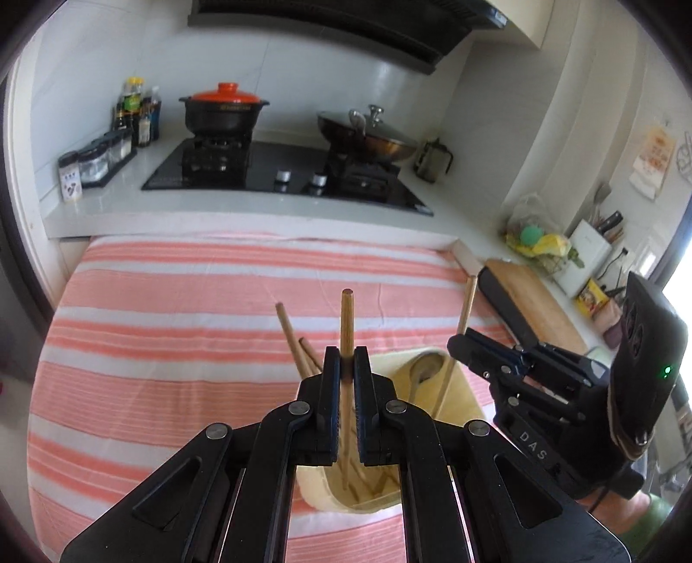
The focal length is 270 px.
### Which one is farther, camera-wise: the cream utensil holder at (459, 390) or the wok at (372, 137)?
the wok

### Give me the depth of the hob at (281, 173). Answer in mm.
576 mm

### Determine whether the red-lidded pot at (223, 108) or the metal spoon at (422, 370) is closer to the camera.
the metal spoon

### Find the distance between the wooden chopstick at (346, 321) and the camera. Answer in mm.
136 mm

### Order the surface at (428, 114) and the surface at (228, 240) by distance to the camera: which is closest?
the surface at (228, 240)

